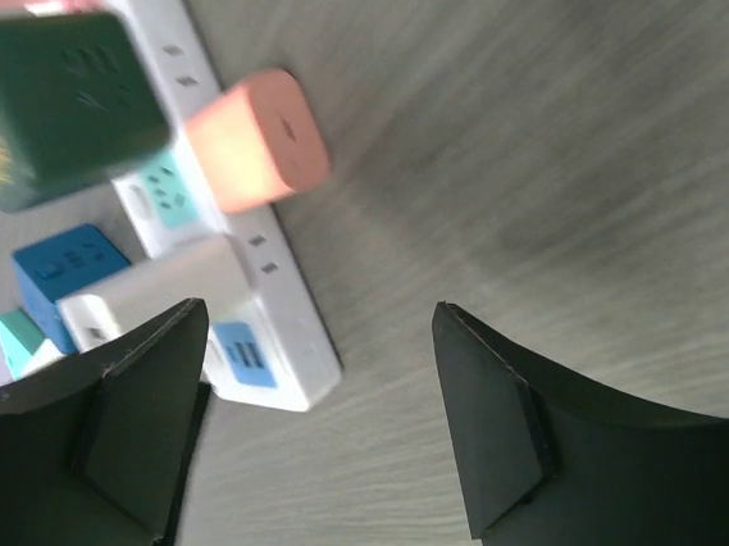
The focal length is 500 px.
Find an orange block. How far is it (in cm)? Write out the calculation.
Location: (255, 140)
Edges: (234, 87), (280, 198)
Apparent size = √((280 - 234)² + (198 - 87)²) = 120 px
Real size ≈ 4.0 cm
Distance = focal length · real size / apparent size = 500 · 4.0 / 120 = 16.7 cm
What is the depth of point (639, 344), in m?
0.14
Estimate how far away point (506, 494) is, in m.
0.08
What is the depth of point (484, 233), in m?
0.16
